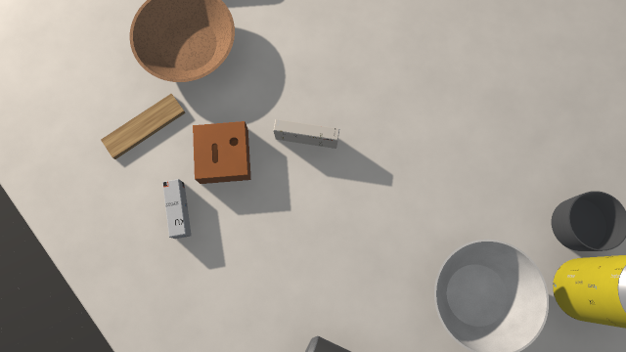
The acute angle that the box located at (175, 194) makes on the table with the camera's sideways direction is 80 deg.
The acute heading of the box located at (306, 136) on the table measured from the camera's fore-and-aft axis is 82 deg.
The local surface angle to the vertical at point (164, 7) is 40 deg.
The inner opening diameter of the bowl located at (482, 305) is 107 millimeters.
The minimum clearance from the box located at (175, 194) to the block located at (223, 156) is 17 millimeters.
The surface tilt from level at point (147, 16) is 55 deg.
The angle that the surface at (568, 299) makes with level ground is 90 deg.
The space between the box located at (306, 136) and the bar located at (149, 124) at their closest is 109 millimeters.
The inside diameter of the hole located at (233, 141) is 10 millimeters.
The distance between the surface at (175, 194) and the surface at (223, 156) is 65 millimeters.
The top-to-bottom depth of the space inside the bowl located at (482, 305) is 42 millimeters.
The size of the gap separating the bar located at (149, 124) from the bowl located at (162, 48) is 18 millimeters.
